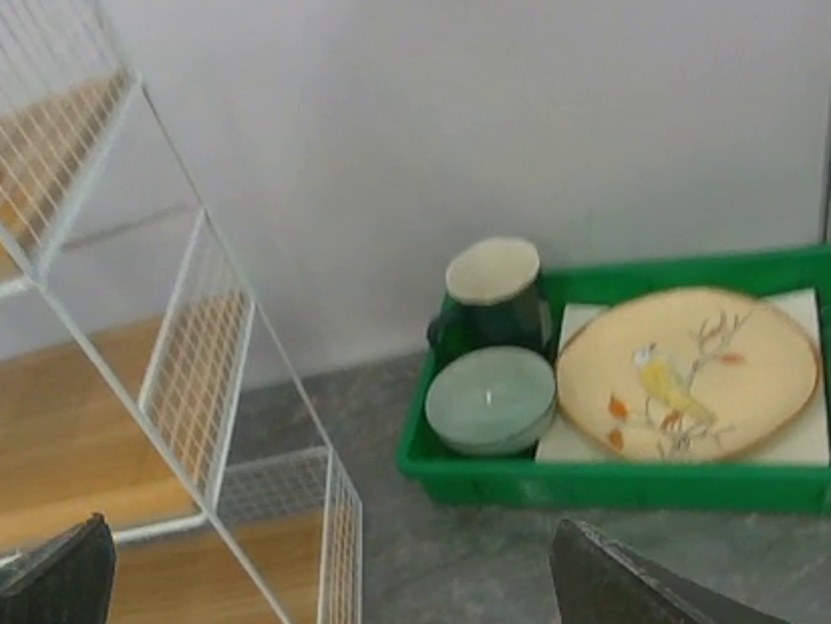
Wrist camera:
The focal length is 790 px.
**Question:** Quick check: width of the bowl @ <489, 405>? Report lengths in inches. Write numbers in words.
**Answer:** four inches

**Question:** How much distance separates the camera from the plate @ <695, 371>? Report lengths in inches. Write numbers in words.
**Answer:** twenty-six inches

